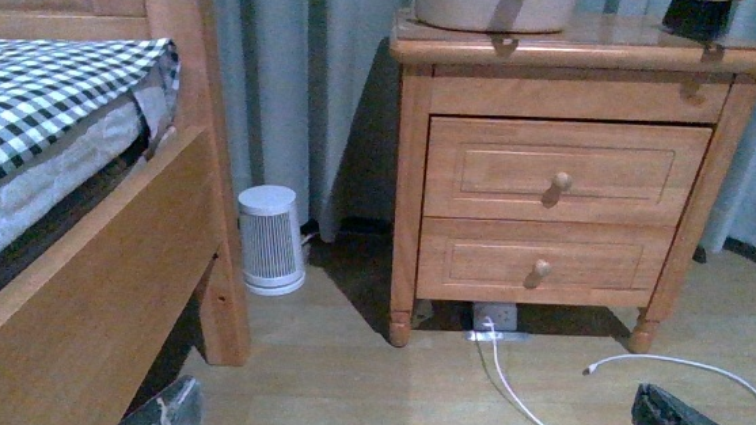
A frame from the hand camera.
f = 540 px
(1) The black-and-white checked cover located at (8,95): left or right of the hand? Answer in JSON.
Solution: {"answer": "left"}
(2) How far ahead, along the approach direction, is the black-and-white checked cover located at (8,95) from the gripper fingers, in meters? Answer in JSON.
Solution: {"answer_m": 0.334}
